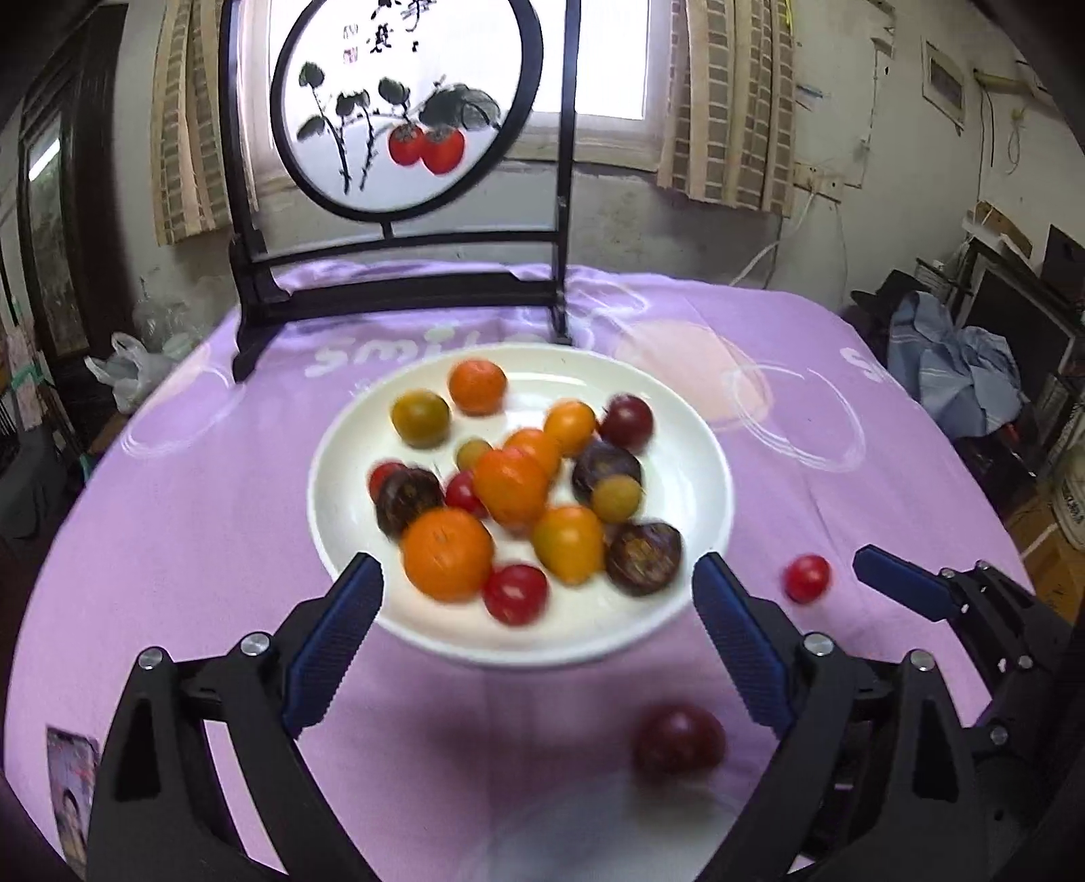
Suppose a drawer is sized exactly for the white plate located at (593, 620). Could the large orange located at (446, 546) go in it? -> Yes.
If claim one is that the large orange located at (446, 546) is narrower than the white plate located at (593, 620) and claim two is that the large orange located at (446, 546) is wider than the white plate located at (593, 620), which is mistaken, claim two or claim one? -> Claim two.
